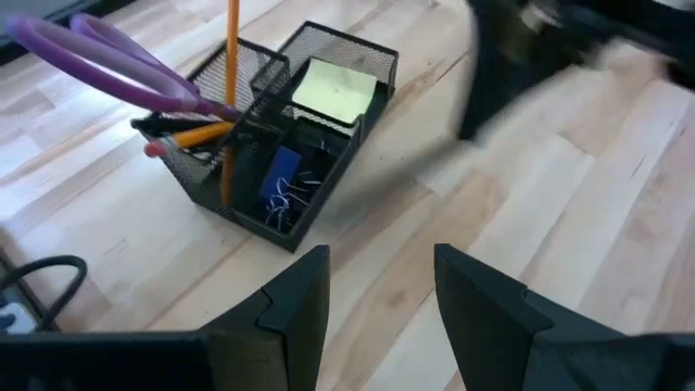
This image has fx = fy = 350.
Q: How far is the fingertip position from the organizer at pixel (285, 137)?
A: about 0.212 m
